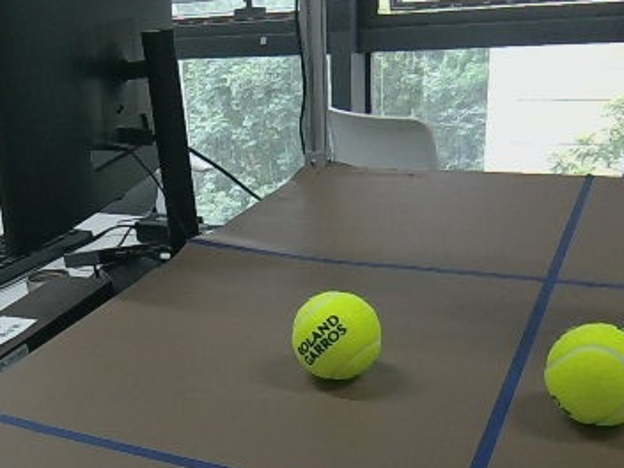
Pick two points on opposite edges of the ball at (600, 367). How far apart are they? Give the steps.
Actual size ≈ 6.7 cm
Edges: (600, 323), (600, 424)
Size in the image = 424 - 323 = 101 px
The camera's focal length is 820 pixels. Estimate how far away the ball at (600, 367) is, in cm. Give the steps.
Depth = focal length · actual size / size in the image = 820 · 6.7 / 101 = 54.4 cm
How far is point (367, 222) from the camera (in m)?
0.998
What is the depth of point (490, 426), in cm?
57.1
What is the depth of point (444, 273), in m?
0.832
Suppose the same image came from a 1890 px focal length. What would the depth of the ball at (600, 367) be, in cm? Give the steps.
Depth = focal length · actual size / size in the image = 1890 · 6.7 / 101 = 125.4 cm
